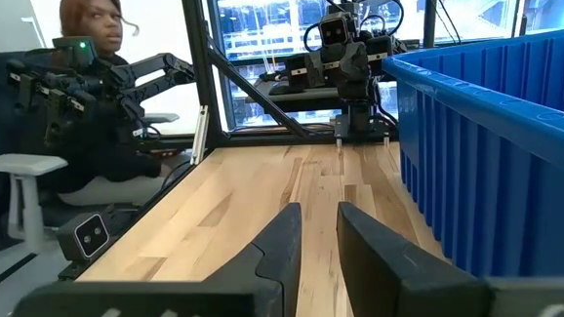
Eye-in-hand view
Q1. Find the depth of the surface at (408, 113). Give it in metres.
A1. 0.425 meters

Q2. am i right that the surface at (279, 37) is further from camera than the surface at (383, 183)
A2. yep

Q3. Which is nearest the camera out of the surface at (417, 69) and the surface at (81, 248)?
A3. the surface at (417, 69)

Q4. Compute the depth of the surface at (253, 144) in camera coordinates. Give it in metres.
A4. 0.809 meters

Q5. What's the range from the camera to the surface at (438, 213) (metres)?
A5. 0.358 meters

Q6. Any idea how far the surface at (383, 183) is from the surface at (81, 248) (metres)?
A6. 0.450 meters

Q7. Between the surface at (417, 69) and the surface at (408, 113), what's the distance (metres)?
A7. 0.103 meters

